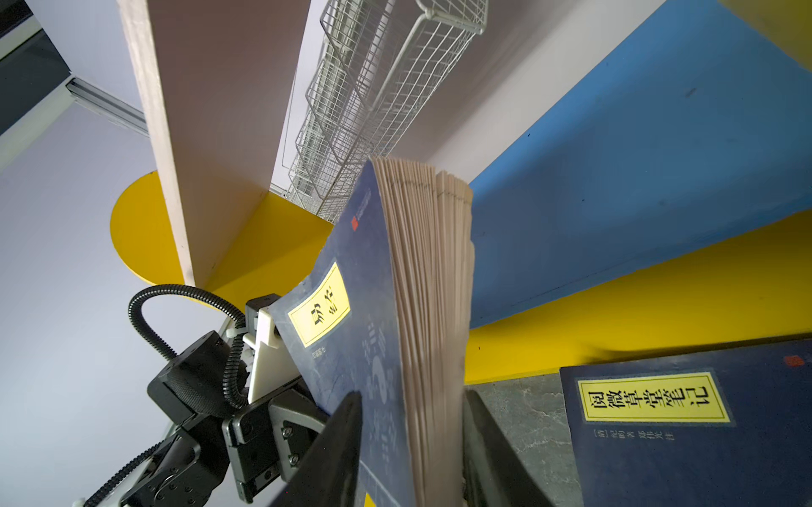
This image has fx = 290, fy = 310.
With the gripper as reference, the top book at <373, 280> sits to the left.
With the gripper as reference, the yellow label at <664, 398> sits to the right.
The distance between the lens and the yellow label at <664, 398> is 8.7 inches.
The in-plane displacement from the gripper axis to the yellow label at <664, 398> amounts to 7.9 inches to the right and 4.4 inches down.
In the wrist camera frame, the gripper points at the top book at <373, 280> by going up.
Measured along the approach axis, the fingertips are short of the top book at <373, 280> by 1.4 inches.
